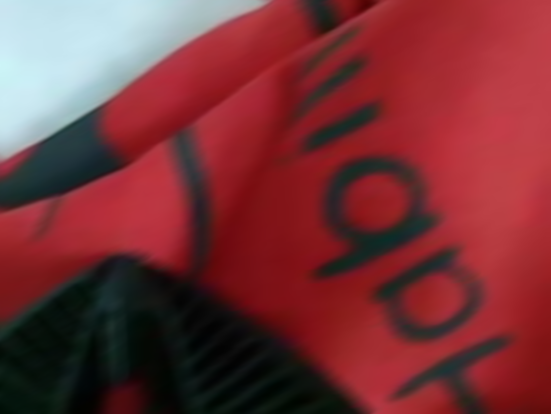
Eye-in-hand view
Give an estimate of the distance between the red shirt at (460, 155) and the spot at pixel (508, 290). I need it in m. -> 0.023m.
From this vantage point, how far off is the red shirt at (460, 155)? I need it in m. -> 0.119m.
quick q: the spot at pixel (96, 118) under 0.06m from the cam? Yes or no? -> No.
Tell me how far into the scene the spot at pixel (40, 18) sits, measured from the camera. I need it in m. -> 0.135m.
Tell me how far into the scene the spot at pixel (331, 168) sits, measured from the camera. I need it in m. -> 0.122m.
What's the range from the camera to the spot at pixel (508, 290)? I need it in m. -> 0.126m.
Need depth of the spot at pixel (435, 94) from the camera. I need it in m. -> 0.117m.
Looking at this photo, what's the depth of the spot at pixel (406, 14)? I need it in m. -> 0.118m.
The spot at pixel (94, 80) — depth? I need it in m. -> 0.139m.
